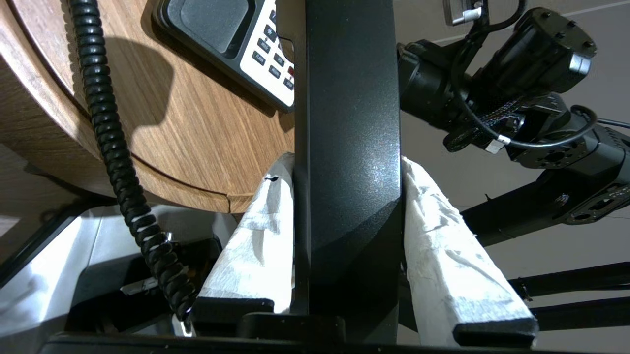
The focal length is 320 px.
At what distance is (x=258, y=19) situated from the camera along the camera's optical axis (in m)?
0.29

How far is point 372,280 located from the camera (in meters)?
0.09

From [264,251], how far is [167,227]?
2.314ft

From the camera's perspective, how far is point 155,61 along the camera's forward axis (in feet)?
0.85

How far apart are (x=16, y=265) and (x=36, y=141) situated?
1.229ft

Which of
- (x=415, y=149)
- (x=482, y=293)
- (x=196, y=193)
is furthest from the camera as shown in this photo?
(x=415, y=149)

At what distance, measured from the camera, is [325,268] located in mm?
91

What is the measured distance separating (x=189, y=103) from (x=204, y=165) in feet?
0.19

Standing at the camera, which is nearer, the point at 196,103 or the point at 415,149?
the point at 196,103

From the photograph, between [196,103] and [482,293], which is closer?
[482,293]

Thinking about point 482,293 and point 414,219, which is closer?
point 482,293

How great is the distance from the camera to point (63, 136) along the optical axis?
21.2cm

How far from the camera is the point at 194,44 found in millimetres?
258

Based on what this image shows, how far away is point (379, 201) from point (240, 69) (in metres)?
0.23

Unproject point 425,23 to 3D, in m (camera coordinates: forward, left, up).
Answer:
(0.918, -0.305, 0.459)

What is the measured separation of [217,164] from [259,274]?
0.890 feet

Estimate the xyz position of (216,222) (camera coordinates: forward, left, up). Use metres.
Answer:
(0.805, 0.257, -0.102)

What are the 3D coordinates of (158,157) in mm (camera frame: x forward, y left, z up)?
(269, 135, 21)

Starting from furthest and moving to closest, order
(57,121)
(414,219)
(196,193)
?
(196,193) → (57,121) → (414,219)

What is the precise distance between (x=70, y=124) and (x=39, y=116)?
0.02 meters

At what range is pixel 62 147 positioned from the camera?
230 millimetres

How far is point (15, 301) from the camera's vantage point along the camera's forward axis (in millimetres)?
480

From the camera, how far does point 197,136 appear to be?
0.30m
